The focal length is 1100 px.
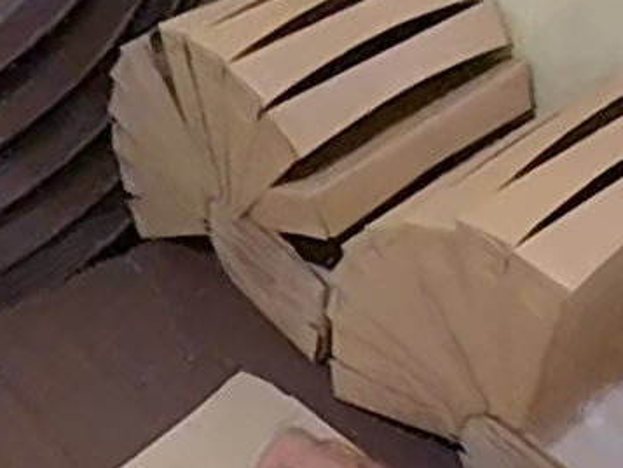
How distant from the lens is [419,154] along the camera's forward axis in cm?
64.9

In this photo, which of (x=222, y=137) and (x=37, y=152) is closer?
(x=222, y=137)

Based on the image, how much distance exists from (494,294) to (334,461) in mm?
121

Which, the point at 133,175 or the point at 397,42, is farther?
the point at 133,175

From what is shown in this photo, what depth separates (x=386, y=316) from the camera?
562 millimetres

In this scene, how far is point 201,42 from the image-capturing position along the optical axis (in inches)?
24.62

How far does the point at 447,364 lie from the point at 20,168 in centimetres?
39.1

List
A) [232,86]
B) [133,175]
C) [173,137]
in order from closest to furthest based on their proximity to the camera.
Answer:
[232,86] < [173,137] < [133,175]

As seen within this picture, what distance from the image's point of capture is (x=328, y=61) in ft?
2.095

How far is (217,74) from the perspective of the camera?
2.044ft

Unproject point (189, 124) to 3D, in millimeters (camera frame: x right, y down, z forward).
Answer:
(-74, -66, 672)

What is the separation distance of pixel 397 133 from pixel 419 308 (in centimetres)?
14.8

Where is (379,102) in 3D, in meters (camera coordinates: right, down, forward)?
(0.040, -0.077, 0.648)

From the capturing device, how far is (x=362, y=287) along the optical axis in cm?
56.9

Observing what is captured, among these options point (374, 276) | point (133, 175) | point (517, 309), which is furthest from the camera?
point (133, 175)

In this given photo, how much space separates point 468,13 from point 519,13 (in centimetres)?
3.2

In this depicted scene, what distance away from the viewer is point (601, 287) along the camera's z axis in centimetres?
62.8

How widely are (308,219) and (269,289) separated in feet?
0.245

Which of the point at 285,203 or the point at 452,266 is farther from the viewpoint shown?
the point at 285,203

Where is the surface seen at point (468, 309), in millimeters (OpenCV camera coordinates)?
(73, 35, 503)

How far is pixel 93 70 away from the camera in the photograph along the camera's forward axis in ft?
2.565

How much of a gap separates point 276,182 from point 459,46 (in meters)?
0.152

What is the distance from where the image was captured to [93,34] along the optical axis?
769mm
